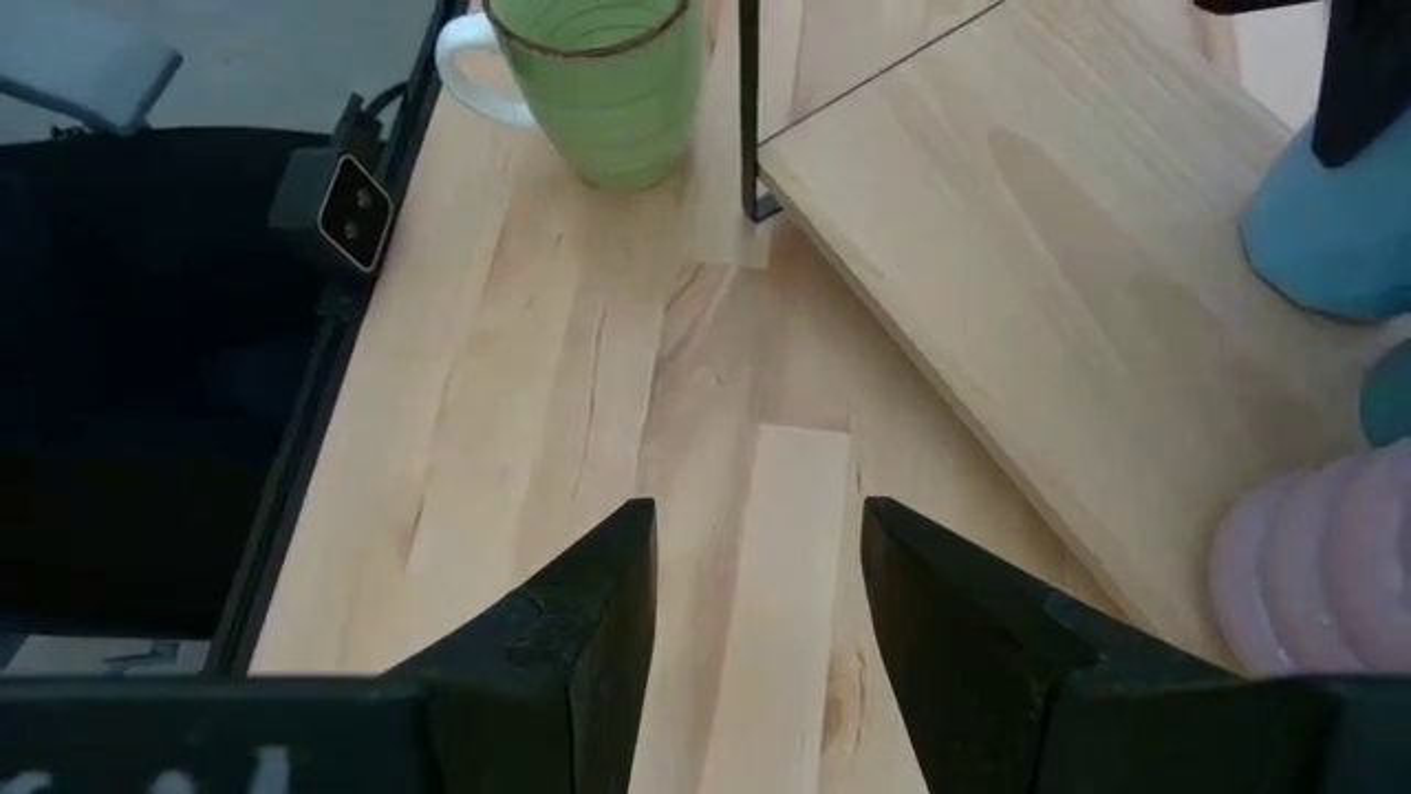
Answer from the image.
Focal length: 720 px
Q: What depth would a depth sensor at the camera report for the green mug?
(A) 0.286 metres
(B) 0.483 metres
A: (A)
